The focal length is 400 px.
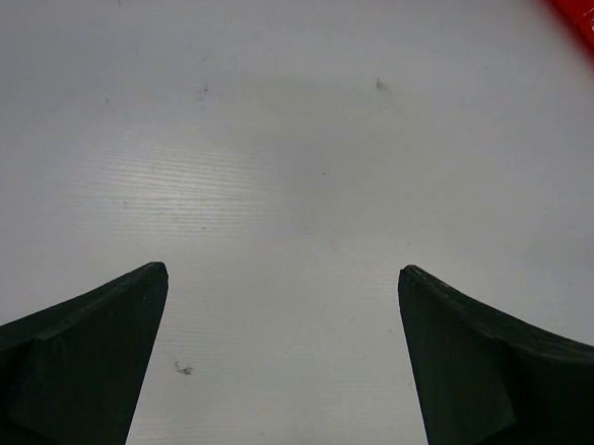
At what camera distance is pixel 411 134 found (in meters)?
0.438

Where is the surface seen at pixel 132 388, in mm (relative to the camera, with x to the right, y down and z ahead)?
(-50, 50, 118)

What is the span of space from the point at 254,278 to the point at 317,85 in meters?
0.217

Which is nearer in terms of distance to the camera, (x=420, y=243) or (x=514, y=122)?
(x=420, y=243)

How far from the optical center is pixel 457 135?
449mm

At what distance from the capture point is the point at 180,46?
41.0 centimetres

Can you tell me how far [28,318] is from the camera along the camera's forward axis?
91 millimetres

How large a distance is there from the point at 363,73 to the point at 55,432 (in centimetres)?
43.7

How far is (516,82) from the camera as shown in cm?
48.0

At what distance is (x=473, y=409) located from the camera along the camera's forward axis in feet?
0.280

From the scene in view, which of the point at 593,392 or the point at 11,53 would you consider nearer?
the point at 593,392

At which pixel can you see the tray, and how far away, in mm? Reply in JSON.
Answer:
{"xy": [593, 8], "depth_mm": 470}

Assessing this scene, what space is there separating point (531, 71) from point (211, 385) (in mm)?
512

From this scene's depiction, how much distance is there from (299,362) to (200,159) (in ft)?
0.709

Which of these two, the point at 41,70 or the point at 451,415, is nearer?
the point at 451,415

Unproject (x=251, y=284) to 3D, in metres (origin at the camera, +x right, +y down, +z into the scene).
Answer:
(-0.043, 0.058, 0.374)

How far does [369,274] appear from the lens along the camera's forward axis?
15.61 inches

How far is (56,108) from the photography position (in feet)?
1.228
